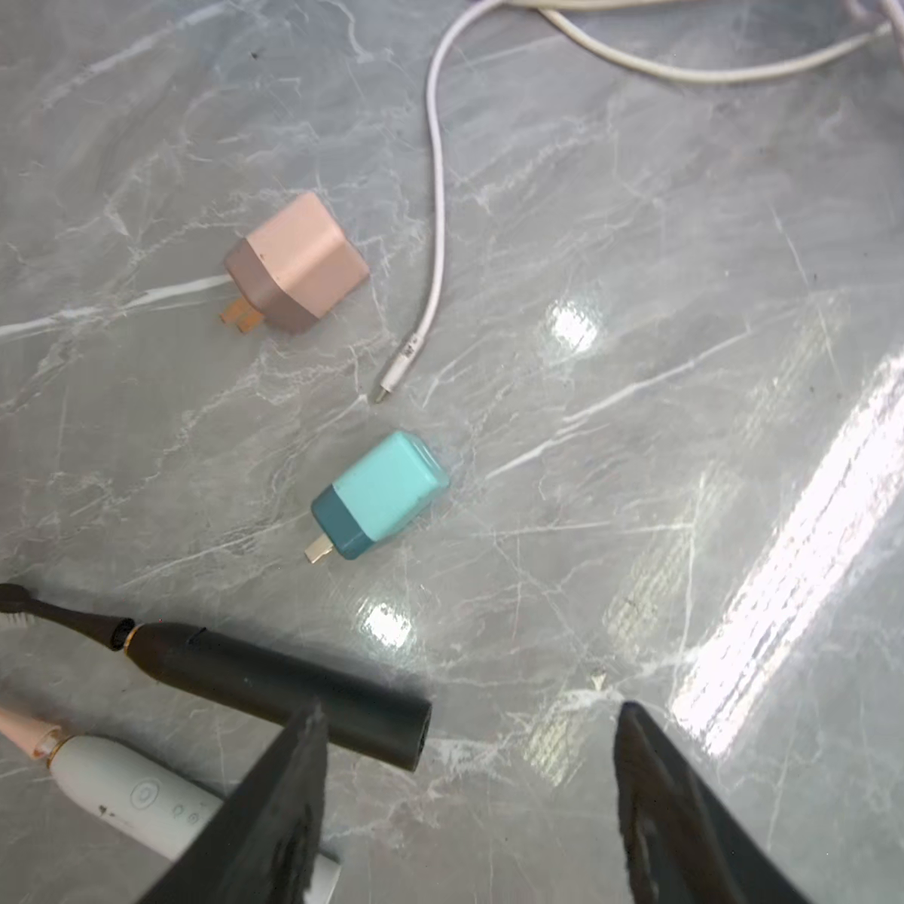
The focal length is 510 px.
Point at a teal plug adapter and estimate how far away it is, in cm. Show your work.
Position in the image: (391, 484)
Edges: (343, 473), (392, 534)
Apparent size = √((392 − 343)² + (534 − 473)²) = 78 px
Physical size ≈ 2.8 cm
Depth = focal length × physical size ÷ apparent size = 510 × 2.8 ÷ 78 = 18.3 cm
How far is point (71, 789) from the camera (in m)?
0.216
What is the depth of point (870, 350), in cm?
20.5
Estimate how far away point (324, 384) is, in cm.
23.4
